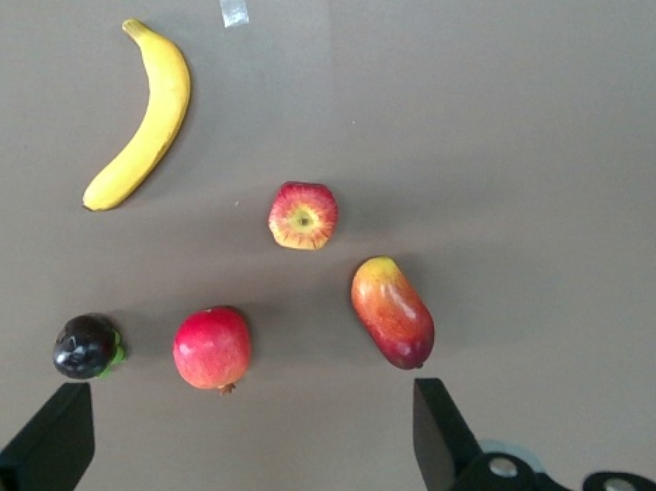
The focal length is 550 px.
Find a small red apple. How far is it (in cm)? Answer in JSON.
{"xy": [304, 215], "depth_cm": 50.3}
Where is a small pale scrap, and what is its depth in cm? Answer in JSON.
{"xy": [235, 13], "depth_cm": 52.5}
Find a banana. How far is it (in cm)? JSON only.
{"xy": [138, 159], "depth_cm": 52.0}
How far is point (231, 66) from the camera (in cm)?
53.4
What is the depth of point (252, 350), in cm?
58.8
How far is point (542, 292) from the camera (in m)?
0.577
